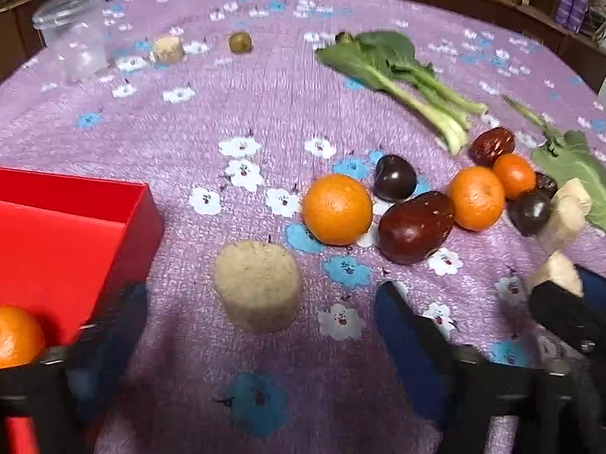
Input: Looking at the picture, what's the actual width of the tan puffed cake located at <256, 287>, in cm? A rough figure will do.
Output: 3 cm
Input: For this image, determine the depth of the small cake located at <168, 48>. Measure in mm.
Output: 304 mm
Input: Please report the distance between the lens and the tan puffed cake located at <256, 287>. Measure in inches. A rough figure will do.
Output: 5 in
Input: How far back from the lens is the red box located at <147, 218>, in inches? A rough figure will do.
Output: 6 in
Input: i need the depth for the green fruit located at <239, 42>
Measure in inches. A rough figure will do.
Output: 13 in
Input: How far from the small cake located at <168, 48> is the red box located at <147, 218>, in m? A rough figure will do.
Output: 0.22 m
